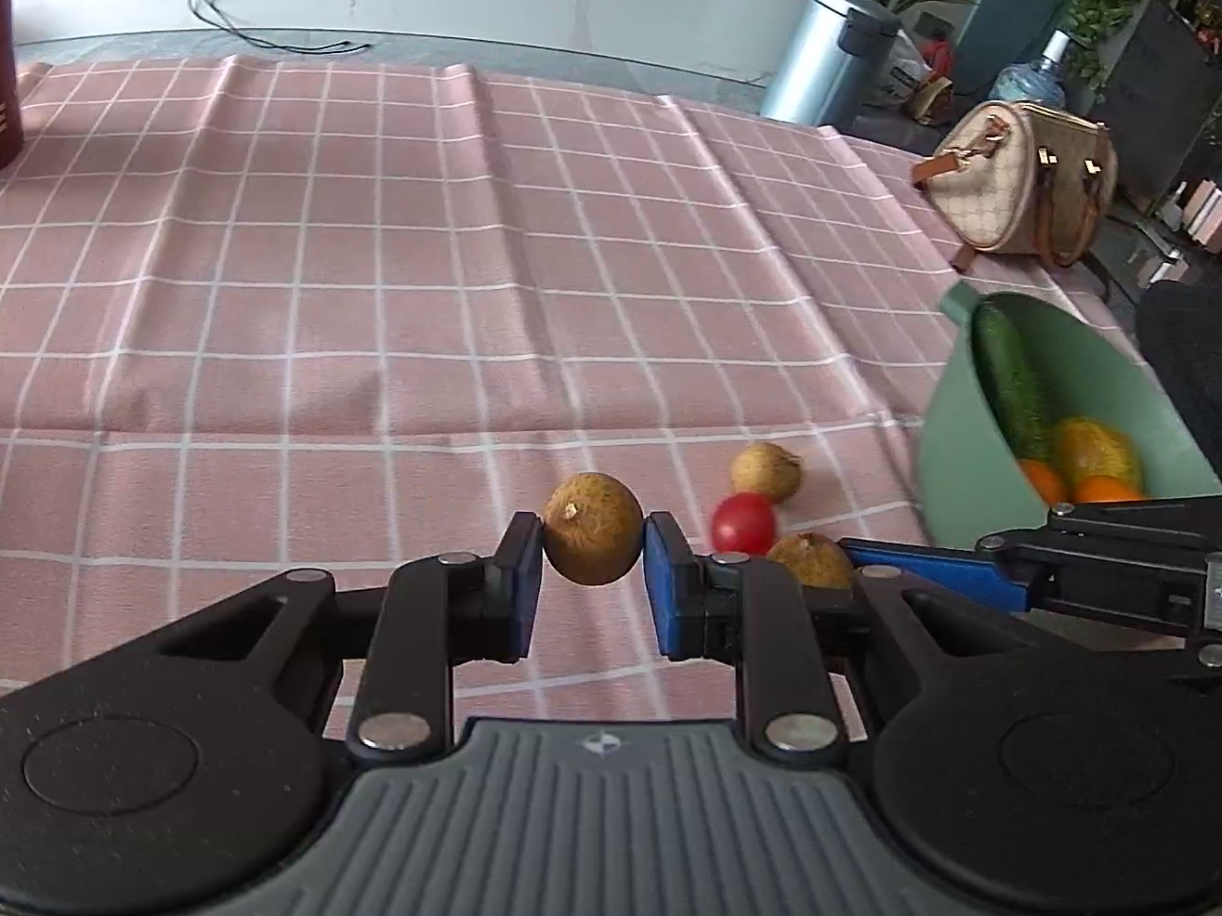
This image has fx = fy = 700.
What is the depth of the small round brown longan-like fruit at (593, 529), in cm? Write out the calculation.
True size ≈ 2.4 cm
Edges: (593, 473), (593, 585)
Size in the image = 585 - 473 = 112 px
Distance = focal length * true size / size in the image = 700 * 2.4 / 112 = 15.0 cm
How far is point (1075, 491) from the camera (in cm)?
26.8
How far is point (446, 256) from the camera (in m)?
0.33
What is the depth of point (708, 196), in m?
0.44
